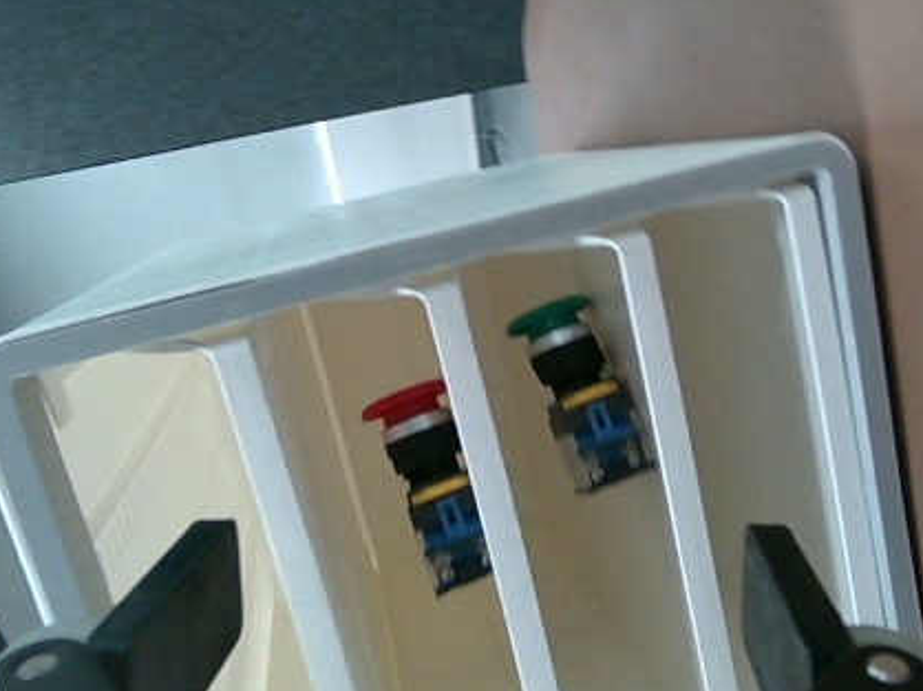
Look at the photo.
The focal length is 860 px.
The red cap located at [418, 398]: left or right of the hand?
left
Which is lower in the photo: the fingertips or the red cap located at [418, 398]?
the fingertips
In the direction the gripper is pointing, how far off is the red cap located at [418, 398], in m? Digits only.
0.165
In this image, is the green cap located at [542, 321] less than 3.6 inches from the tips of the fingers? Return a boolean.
false
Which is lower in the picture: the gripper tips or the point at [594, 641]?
the point at [594, 641]
